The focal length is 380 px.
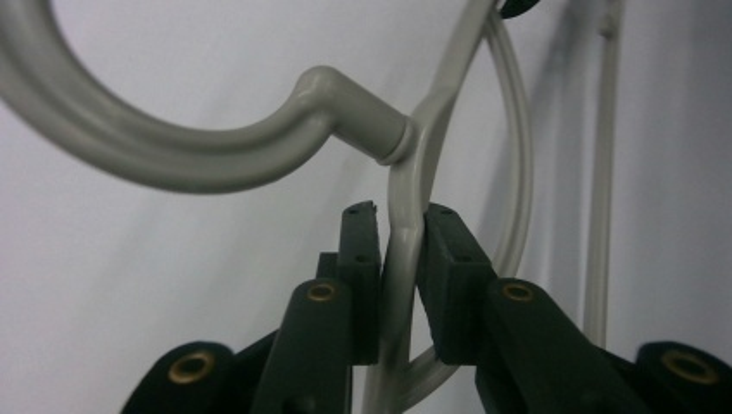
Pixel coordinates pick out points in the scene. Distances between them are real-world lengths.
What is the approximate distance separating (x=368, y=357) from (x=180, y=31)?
0.893 feet

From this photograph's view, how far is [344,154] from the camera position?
202mm

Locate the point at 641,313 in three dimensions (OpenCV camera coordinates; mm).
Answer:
(112, 43, 151)

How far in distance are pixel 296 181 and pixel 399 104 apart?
73mm

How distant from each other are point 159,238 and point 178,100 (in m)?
0.09

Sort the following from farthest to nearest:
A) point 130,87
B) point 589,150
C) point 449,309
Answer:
point 130,87
point 589,150
point 449,309

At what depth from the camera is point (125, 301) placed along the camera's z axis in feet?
0.60

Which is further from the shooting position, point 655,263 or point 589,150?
point 589,150

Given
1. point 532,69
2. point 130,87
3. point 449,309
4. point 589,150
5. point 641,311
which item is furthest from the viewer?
point 130,87

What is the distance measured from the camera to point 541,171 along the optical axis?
0.18m

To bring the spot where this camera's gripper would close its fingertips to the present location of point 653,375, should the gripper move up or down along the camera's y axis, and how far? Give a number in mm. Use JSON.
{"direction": "down", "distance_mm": 18}

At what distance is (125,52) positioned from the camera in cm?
26.0

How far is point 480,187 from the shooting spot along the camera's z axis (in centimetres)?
18.4

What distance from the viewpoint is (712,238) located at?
159 millimetres

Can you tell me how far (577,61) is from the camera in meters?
0.21

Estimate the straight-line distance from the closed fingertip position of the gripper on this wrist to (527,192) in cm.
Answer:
9.1

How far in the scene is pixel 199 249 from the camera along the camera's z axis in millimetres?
190

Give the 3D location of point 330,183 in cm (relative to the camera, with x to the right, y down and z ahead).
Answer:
(-1.9, -1.2, 19.6)

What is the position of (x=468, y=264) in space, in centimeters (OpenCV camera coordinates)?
(2.1, 1.2, 7.7)

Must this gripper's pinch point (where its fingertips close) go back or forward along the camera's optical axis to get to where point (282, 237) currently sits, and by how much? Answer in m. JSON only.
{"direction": "forward", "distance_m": 0.073}

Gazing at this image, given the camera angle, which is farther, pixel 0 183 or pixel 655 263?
pixel 0 183

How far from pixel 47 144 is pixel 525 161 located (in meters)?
0.28

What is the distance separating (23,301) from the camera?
192 millimetres

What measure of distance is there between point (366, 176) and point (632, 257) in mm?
125

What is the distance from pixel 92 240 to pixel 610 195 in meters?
0.27

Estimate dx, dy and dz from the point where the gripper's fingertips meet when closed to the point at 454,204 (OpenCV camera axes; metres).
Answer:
(0.033, -0.009, 0.069)
